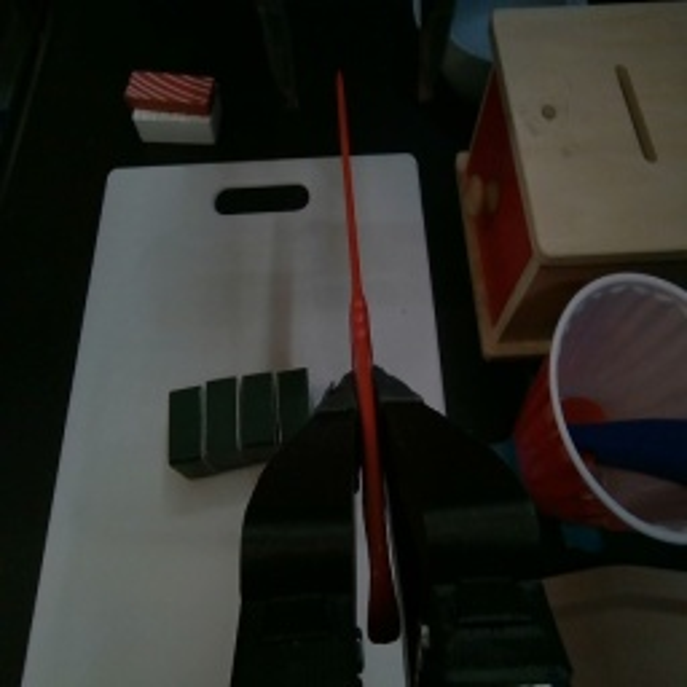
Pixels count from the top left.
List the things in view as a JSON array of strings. ["black gripper", "red knife-like utensil", "white cutting board", "dark green block in slices", "red-and-white striped block", "wooden box with a slot", "red cup with a white interior", "blue handle"]
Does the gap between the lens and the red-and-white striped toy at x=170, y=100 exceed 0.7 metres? No.
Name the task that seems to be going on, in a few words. Cutting toy food
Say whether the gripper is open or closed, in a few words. Closed on an object
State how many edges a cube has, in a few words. Twelve edges
